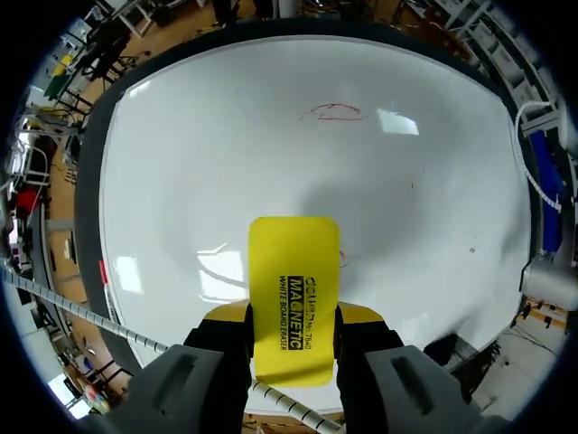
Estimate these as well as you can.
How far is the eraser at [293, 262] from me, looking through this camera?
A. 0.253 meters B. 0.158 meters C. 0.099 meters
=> C. 0.099 meters
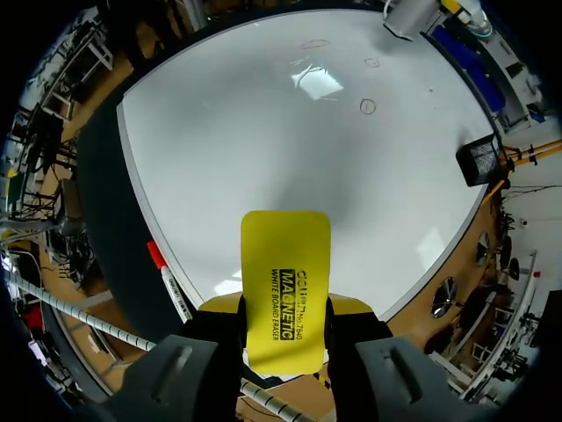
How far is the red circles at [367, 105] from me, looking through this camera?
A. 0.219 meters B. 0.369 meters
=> A. 0.219 meters
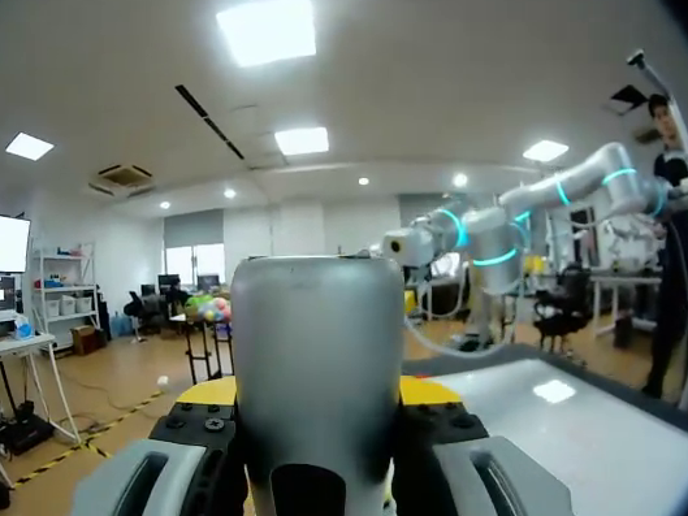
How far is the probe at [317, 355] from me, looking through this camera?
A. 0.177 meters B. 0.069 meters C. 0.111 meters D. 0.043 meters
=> B. 0.069 meters
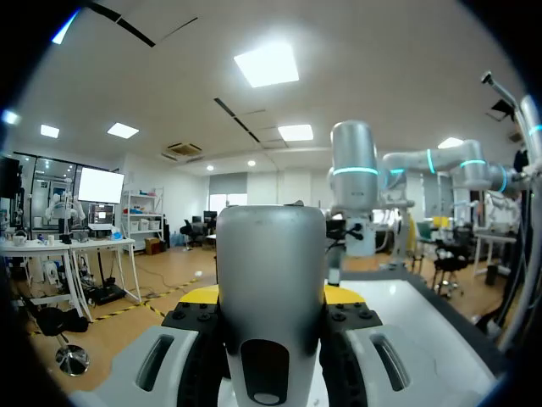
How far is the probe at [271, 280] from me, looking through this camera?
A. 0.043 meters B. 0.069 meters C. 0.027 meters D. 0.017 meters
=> B. 0.069 meters
